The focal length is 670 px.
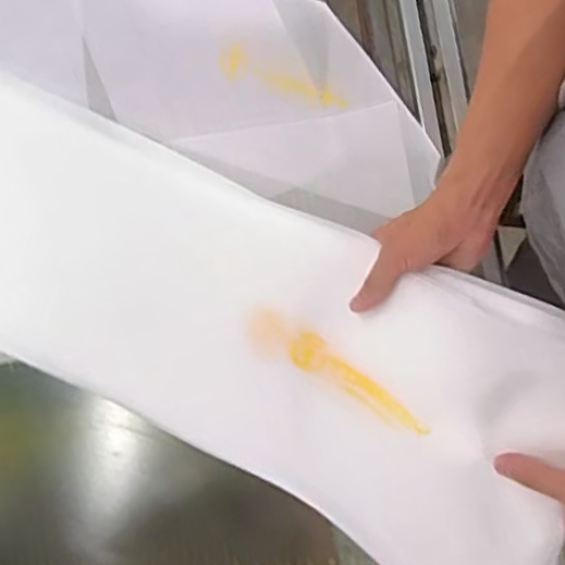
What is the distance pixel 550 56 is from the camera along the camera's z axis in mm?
449

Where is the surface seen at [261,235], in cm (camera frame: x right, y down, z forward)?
(-1.9, -4.4, 62.1)

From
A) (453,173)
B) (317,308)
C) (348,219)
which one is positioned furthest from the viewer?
(348,219)

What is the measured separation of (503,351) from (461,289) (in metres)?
0.057

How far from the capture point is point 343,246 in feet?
1.911

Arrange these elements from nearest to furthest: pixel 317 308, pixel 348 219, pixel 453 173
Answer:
1. pixel 453 173
2. pixel 317 308
3. pixel 348 219

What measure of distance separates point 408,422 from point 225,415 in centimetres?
18.0

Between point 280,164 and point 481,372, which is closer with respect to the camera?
point 481,372

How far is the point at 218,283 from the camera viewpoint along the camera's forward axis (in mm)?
633

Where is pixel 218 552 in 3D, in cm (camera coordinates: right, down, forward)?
(-6.4, 26.8, 68.8)

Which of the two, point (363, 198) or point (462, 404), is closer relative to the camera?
point (462, 404)

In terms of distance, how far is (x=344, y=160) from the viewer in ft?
2.275

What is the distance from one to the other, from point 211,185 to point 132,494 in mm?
668

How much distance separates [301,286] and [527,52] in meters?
0.273

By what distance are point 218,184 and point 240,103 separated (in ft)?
0.404

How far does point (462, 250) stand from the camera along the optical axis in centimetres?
54.1

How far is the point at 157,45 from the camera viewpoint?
2.358ft

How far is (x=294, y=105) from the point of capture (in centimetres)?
70.6

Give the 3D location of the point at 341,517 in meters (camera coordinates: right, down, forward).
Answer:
(0.052, 0.205, 0.600)

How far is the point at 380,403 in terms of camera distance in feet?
1.855

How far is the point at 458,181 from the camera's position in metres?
0.511

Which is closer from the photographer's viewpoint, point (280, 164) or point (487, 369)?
point (487, 369)

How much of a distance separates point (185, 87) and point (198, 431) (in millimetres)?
358
